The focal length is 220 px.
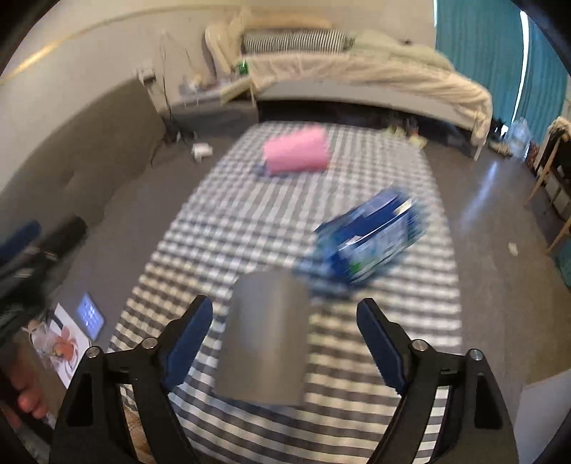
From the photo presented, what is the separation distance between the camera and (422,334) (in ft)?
0.575

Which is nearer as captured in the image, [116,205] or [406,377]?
[406,377]

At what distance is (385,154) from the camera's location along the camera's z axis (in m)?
0.366

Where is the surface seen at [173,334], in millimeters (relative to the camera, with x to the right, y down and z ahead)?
(-44, 38, 73)

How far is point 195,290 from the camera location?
23.4cm

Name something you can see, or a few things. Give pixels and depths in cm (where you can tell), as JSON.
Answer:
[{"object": "checked table", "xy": [375, 421]}, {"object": "grey cup", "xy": [264, 339], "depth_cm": 9.9}]

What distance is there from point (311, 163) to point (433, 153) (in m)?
1.471

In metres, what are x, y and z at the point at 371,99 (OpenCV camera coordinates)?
(0.598, -0.968, 1.208)

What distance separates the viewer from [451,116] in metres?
1.036

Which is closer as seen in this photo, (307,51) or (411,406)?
(411,406)

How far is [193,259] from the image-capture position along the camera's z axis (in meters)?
0.262

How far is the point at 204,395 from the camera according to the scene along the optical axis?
0.161 meters

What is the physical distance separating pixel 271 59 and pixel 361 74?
64.0cm

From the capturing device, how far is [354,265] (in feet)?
0.580

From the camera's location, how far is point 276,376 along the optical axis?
8.8 cm

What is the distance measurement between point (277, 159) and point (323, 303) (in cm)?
21.8

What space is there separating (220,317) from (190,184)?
0.639m

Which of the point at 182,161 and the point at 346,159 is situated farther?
the point at 182,161
